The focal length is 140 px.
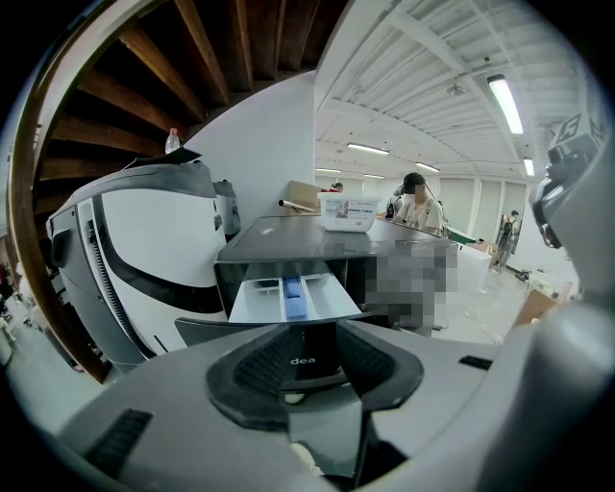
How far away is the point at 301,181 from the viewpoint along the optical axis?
4.956 ft

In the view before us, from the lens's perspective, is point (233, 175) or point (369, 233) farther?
point (233, 175)

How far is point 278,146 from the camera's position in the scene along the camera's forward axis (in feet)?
4.252

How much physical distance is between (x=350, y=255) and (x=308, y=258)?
6.5cm

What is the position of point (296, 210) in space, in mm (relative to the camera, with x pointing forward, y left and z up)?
(968, 96, 270)

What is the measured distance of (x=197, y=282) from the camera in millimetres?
357

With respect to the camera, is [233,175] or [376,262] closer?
[376,262]

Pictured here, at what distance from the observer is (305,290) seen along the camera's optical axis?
8.72 inches

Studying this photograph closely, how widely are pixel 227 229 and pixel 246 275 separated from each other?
0.953 m

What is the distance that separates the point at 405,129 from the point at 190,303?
3918mm

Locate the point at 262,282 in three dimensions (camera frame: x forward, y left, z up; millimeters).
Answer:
(222, 76, -52)

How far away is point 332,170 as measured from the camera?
467.5cm

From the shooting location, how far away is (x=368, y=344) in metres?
0.064

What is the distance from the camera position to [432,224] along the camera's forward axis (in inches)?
36.39

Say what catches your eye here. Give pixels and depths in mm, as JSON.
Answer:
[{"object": "drawer", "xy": [294, 296], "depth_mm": 209}]

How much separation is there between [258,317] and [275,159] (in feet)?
5.239

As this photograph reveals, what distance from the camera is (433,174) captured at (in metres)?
3.706
